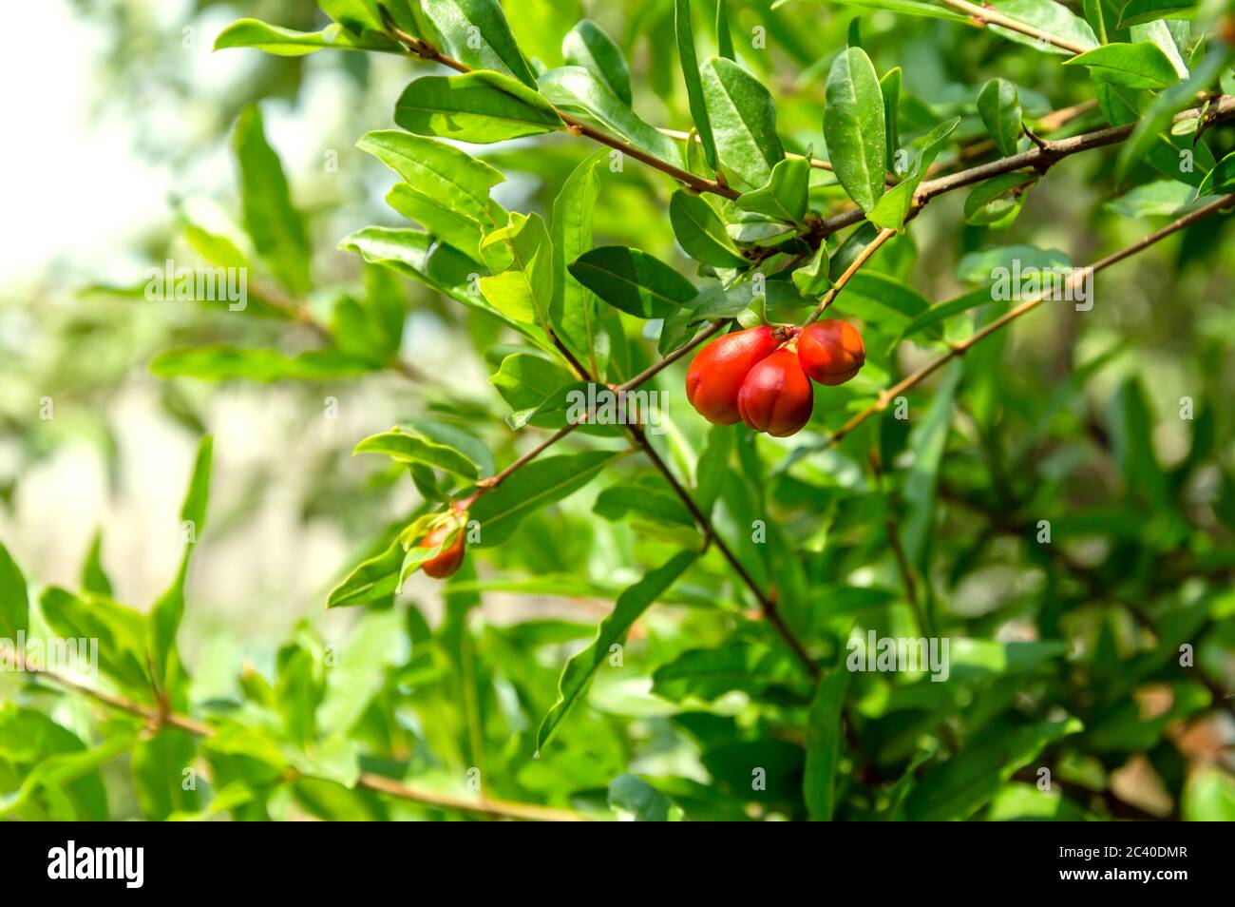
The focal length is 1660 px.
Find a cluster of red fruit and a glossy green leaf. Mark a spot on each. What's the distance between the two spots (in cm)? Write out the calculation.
Cluster of red fruit: pixel (772, 374), depth ≈ 35.3 cm
Glossy green leaf: pixel (610, 638), depth ≈ 42.3 cm
Offset in the image plane ≈ 7.3 cm
Depth offset = 42.3 - 35.3 = 7.0 cm
Straight-line distance = sqrt(offset in the image plane^2 + depth offset^2) = sqrt(7.3^2 + 7.0^2) = 10.1 cm
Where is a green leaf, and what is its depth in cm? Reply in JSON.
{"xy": [567, 250], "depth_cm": 39.4}
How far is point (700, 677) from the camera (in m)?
0.477
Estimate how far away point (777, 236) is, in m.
0.373
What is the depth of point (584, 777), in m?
0.517
